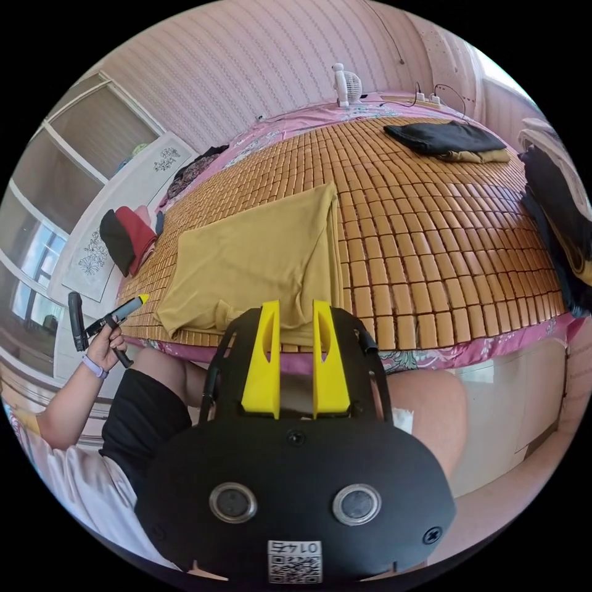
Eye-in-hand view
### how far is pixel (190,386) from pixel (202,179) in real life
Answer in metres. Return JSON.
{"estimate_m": 1.132}

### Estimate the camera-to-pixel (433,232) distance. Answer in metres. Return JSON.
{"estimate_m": 0.208}

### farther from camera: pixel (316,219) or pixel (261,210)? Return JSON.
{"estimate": "pixel (261,210)"}

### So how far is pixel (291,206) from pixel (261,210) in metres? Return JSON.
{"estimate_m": 0.079}

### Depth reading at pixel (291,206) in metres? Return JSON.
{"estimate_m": 0.326}

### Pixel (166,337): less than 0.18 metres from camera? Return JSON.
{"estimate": false}

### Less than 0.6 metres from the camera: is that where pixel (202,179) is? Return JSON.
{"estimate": false}

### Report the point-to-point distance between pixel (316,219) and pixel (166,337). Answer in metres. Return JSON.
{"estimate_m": 0.452}

